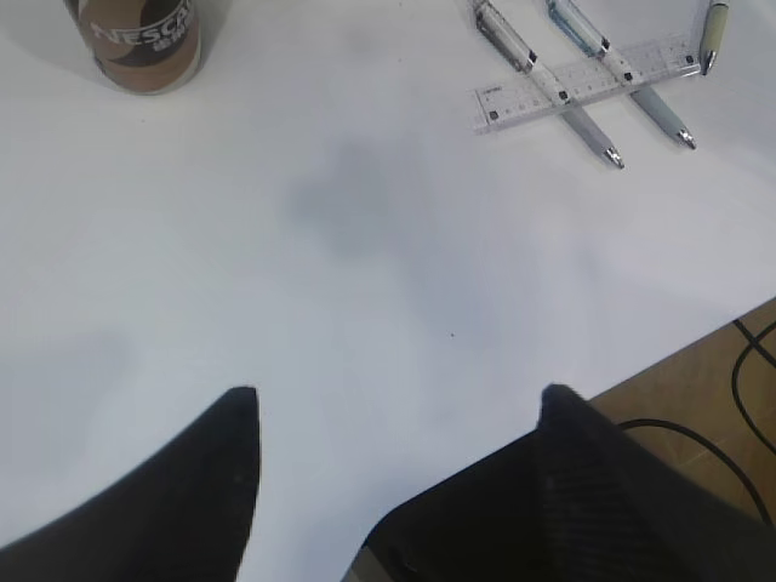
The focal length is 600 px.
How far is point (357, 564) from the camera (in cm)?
32.7
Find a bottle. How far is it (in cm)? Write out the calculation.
Location: (143, 43)
Endpoints: (90, 47), (200, 47)
Apparent size = 200 − 90 = 110 px
Actual size ≈ 5.3 cm
Distance = focal length × actual size ÷ apparent size = 600 × 5.3 ÷ 110 = 28.9 cm
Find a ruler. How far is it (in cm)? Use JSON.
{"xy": [502, 106], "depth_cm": 37.5}
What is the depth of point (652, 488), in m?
0.081
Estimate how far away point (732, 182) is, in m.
0.409
